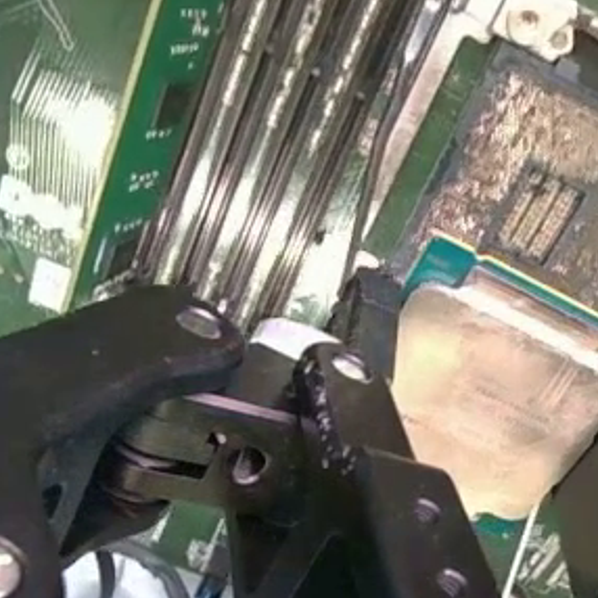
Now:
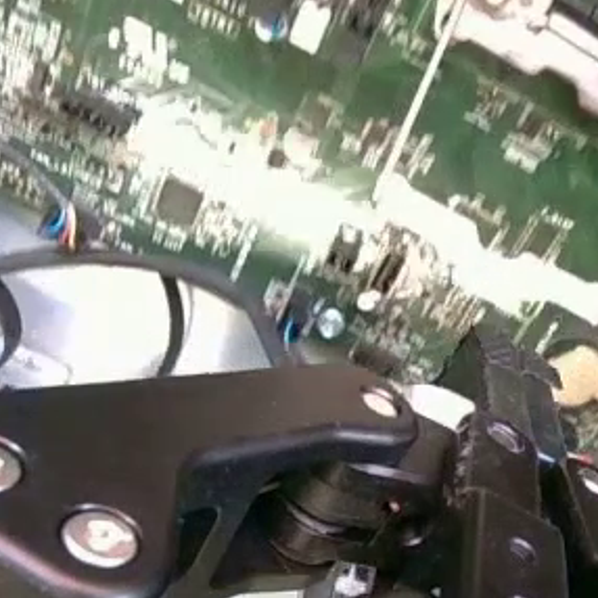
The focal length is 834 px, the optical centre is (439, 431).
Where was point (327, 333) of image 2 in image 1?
hidden
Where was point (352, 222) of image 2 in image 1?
hidden
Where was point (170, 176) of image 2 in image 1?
hidden
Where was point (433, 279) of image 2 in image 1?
hidden
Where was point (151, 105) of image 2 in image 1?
hidden
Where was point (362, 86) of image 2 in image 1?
hidden
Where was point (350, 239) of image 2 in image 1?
hidden
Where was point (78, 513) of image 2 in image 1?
on the gripper
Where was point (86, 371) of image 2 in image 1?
out of view
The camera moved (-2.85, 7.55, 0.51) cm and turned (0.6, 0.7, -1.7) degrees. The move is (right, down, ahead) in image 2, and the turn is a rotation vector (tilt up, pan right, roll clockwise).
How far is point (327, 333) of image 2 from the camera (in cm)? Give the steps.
Same point in image 1: hidden, so can't triangulate
Depth ≈ 24.6 cm
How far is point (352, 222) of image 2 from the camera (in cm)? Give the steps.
Same point in image 1: hidden, so can't triangulate
Depth ≈ 22.9 cm
